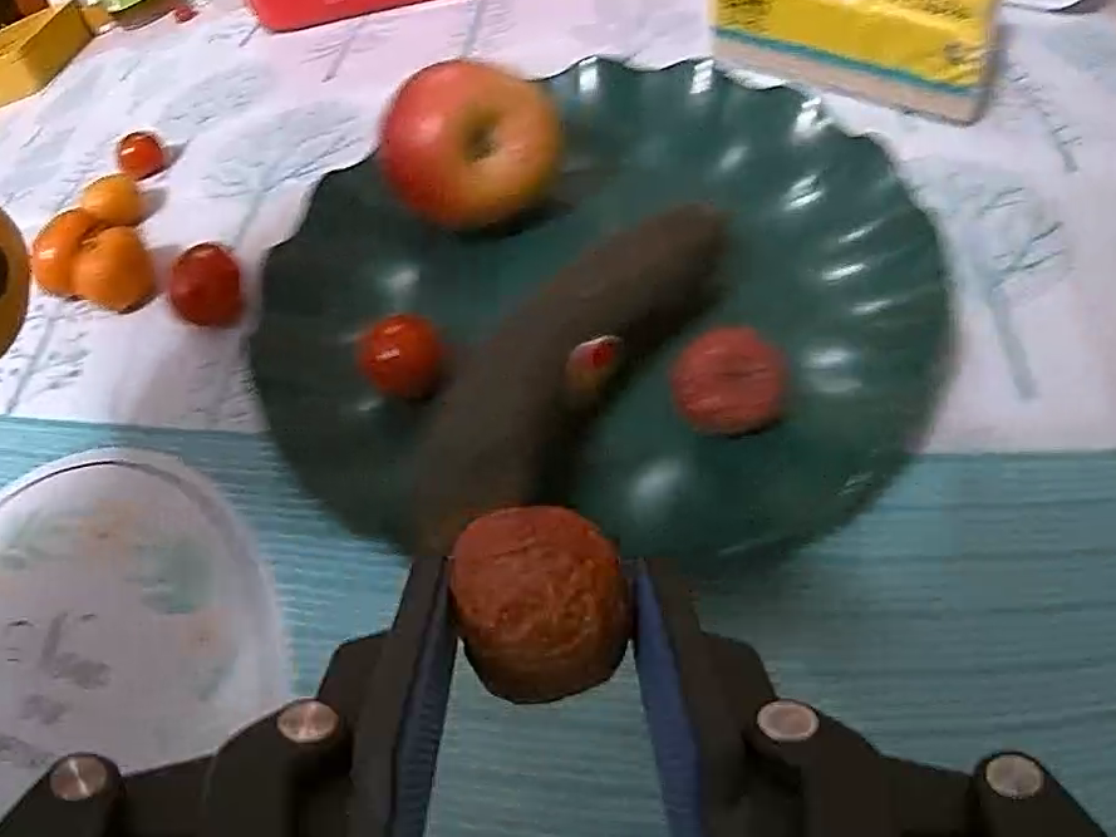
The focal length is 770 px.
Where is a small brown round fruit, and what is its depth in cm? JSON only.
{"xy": [536, 585], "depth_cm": 10.8}
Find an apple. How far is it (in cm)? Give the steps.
Location: (466, 137)
Opposite edges: (442, 226), (495, 66)
Apparent span = √((495 − 442)² + (226 − 66)²) = 169 px
Real span ≈ 6.3 cm
Distance from the camera = focal length × real span / apparent span = 770 × 6.3 / 169 = 28.7 cm
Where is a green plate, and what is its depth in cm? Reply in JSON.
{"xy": [836, 267], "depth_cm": 24.9}
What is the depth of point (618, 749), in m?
0.180
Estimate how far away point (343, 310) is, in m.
0.277
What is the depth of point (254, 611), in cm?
22.0
